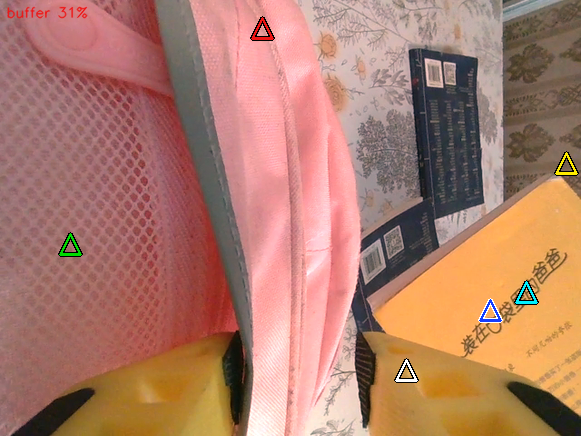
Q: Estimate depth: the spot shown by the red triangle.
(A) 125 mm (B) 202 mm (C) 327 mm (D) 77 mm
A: A
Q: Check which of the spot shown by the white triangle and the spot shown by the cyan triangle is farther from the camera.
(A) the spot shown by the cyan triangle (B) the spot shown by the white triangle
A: A
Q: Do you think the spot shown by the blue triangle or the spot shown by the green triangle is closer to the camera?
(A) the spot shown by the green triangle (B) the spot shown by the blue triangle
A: A
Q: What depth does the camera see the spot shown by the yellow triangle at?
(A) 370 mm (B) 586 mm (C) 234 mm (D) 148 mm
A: B
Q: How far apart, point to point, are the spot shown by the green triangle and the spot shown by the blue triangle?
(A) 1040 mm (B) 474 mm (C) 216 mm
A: C
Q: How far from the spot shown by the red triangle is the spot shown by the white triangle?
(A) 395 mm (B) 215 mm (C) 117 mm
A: C
